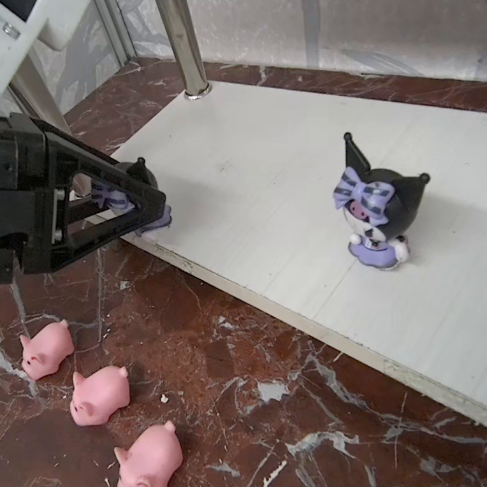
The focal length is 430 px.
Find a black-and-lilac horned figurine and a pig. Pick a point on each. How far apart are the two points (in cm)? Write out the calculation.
Black-and-lilac horned figurine: pixel (378, 197), depth ≈ 21.3 cm
Pig: pixel (149, 463), depth ≈ 26.2 cm
Difference across the image ≈ 18.6 cm
Depth difference = 26.2 - 21.3 = 4.9 cm
Distance = sqrt(difference across the image^2 + depth difference^2) = sqrt(18.6^2 + 4.9^2) = 19.2 cm
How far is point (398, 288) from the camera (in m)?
0.24
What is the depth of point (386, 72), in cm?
52.3
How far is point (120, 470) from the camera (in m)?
0.27
